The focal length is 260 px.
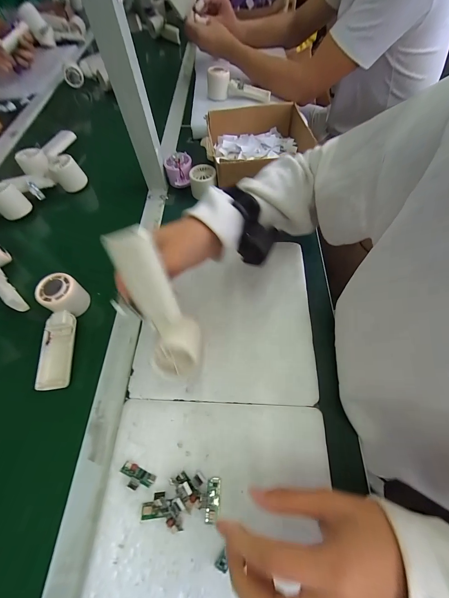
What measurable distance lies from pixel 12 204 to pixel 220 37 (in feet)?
2.13

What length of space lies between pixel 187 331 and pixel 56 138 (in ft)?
2.09

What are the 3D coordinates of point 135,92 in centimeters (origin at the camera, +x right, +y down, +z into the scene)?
(-13.8, -32.1, 40.3)

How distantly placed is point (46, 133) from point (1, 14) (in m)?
0.81

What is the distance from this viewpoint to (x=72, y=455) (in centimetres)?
68.0

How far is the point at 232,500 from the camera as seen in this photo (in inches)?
10.64

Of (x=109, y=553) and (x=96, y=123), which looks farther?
(x=96, y=123)

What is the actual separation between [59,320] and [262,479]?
1.137 ft

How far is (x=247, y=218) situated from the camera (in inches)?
12.36

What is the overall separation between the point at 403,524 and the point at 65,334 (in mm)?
433

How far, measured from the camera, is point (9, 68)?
0.75m

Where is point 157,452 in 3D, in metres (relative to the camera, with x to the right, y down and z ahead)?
(-0.079, 0.182, 0.301)

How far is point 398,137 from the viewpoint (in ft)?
0.73

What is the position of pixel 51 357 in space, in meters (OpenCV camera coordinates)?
(-0.244, 0.083, 0.362)

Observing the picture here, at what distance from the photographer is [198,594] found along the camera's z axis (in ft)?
0.79

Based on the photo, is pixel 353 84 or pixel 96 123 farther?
pixel 96 123

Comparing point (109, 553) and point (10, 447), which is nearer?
point (109, 553)

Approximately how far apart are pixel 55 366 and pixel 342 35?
0.88 meters

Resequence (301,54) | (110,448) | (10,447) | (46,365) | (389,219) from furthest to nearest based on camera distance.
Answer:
(301,54) > (10,447) > (46,365) > (110,448) > (389,219)

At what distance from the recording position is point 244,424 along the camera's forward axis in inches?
12.41

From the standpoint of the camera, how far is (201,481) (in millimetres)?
280

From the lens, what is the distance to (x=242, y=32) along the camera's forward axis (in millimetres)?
745

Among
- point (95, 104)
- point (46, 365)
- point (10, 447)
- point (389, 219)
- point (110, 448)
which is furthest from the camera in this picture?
point (95, 104)
